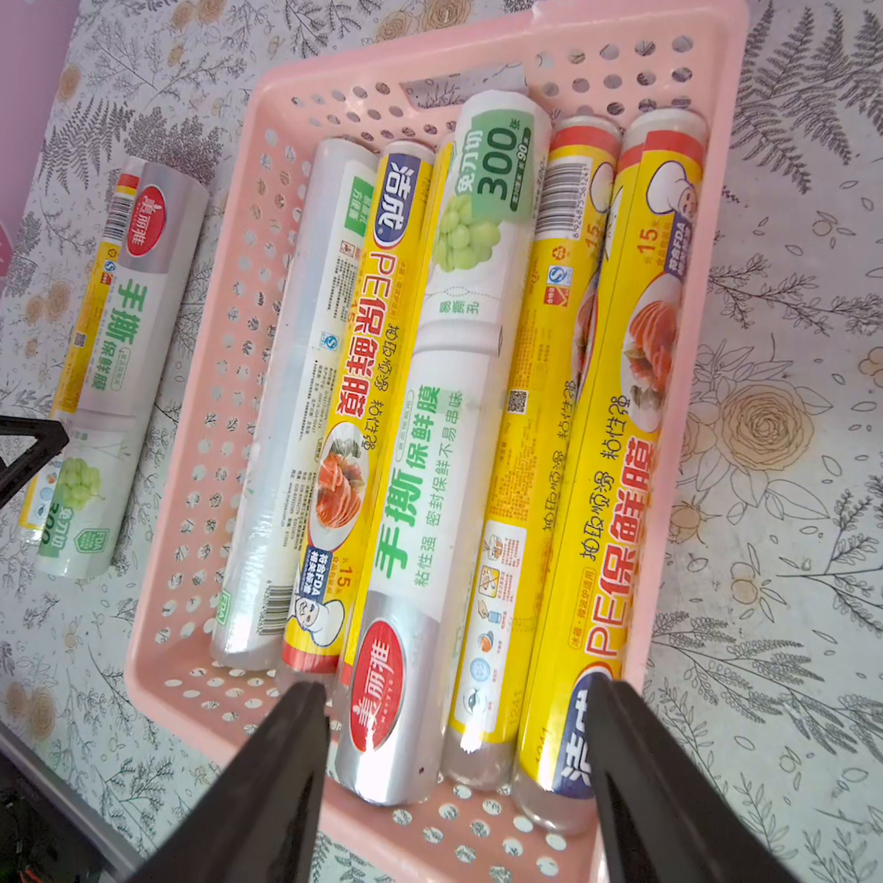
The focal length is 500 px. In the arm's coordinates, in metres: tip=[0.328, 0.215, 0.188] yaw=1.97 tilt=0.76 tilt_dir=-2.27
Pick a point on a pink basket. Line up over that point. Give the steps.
Pink basket: pixel (649, 57)
Going straight down, the gripper lands at: (578, 619)
Gap right in the image: about 0.045 m
Gap up in the image: about 0.225 m
Image right, in the arm's axes = (cos(yaw), sin(yaw)) = (cos(1.97), sin(1.97)) = (-0.389, 0.921)
Image up, in the arm's axes = (-sin(yaw), cos(yaw)) = (-0.921, -0.389)
Move = gap right * image right + gap up * image up = 0.045 * (-0.389, 0.921) + 0.225 * (-0.921, -0.389) = (-0.225, -0.046) m
New position = tip + move = (0.328, 0.215) + (-0.225, -0.046) = (0.103, 0.169) m
Distance to move = sqrt((-0.225)^2 + (-0.046)^2) = 0.230 m
Lined up to begin with (within 0.02 m)? 0.230 >= 0.02, so no
